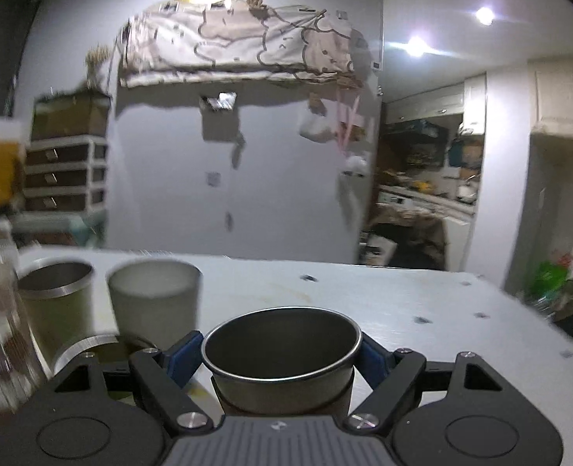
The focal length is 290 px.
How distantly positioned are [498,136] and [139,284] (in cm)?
216.6

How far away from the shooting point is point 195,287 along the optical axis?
211 mm

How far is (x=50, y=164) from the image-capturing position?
2.660 ft

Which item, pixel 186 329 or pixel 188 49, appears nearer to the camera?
pixel 186 329

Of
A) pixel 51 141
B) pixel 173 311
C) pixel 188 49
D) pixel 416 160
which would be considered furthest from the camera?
pixel 416 160

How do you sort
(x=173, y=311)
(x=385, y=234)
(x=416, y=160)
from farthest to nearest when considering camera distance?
1. (x=416, y=160)
2. (x=385, y=234)
3. (x=173, y=311)

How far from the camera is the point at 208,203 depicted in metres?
1.180

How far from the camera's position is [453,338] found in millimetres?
372

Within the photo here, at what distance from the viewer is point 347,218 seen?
1273mm

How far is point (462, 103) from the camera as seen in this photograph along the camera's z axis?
1.934 meters

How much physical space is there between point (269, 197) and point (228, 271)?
0.700 m

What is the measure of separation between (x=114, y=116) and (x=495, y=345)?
4.688ft

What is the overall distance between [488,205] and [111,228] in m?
2.211

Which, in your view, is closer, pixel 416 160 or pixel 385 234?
pixel 385 234

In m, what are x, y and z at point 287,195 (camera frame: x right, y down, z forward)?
(0.004, -0.156, 1.218)

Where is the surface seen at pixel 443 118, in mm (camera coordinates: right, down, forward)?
(1464, -1117, 2304)

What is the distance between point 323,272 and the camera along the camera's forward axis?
0.598 meters

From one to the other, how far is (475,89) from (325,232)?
5.841 ft

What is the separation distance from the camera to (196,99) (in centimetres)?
106.6

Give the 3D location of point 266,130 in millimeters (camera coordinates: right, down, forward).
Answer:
(-80, -422, 1143)

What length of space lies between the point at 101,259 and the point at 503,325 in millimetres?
822

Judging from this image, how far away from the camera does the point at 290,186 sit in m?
1.209
